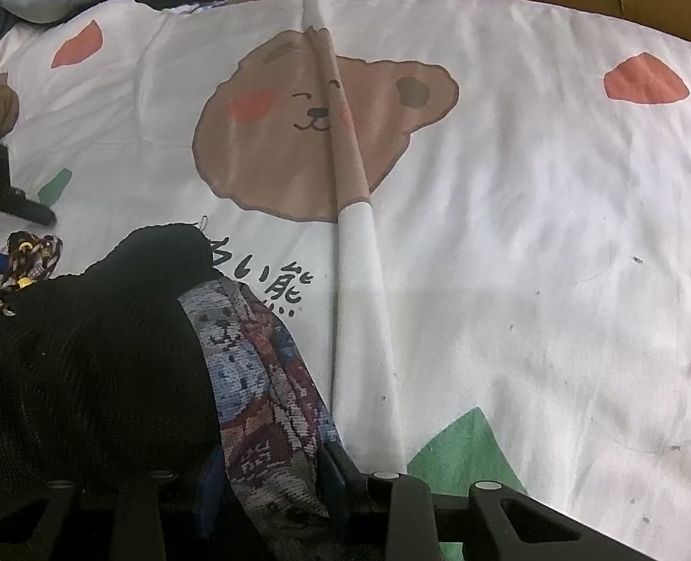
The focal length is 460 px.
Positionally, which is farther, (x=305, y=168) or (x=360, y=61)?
(x=360, y=61)

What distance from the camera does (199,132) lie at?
1.039 feet

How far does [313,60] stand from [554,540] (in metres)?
0.34

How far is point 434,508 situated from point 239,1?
644 millimetres

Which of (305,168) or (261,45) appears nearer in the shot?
(305,168)

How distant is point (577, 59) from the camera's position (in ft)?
0.91

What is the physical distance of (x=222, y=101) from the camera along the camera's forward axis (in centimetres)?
33.4

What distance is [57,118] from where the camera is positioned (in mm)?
416

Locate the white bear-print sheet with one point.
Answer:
(506,219)

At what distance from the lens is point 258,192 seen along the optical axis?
0.26 metres

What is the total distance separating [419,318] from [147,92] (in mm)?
344

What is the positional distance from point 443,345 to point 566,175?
11.5 centimetres

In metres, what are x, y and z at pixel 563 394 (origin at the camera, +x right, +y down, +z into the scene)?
(0.081, 0.039, 0.157)

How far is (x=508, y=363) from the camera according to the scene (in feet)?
0.56

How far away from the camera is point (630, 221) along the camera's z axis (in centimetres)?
19.3

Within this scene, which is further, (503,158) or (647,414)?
(503,158)

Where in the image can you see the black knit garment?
[51, 377]

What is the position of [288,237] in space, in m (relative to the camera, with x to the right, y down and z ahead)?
(-0.028, -0.021, 0.231)

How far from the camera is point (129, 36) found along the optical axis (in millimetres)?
460
